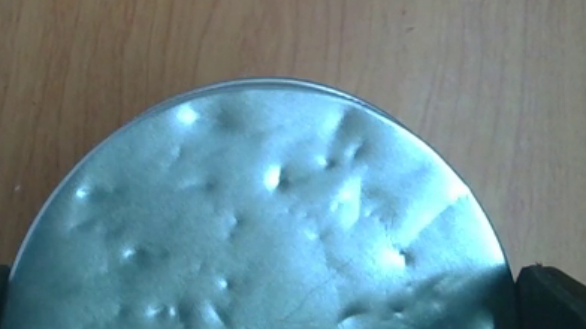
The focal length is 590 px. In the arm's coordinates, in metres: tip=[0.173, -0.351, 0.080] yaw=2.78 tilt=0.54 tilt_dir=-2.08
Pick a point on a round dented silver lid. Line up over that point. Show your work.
Round dented silver lid: at (260, 271)
Spot straight below the gripper: (265, 306)
Offset right in the picture ≈ -0.001 m
Offset up in the picture ≈ 0.006 m
Picture right, in the arm's axes = (cos(yaw), sin(yaw)) = (cos(2.78), sin(2.78)) = (-0.935, 0.354)
Picture up, in the arm's axes = (-sin(yaw), cos(yaw)) = (-0.354, -0.935)
Move = offset right * picture right + offset up * picture up = -0.001 * (-0.935, 0.354) + 0.006 * (-0.354, -0.935) = (-0.001, -0.006) m
Goal = tip + move = (0.173, -0.351) + (-0.001, -0.006) = (0.172, -0.357) m
Distance to move = sqrt((-0.001)^2 + (-0.006)^2) = 0.006 m
Lined up to begin with (within 0.02 m)? 0.006 < 0.02, so yes
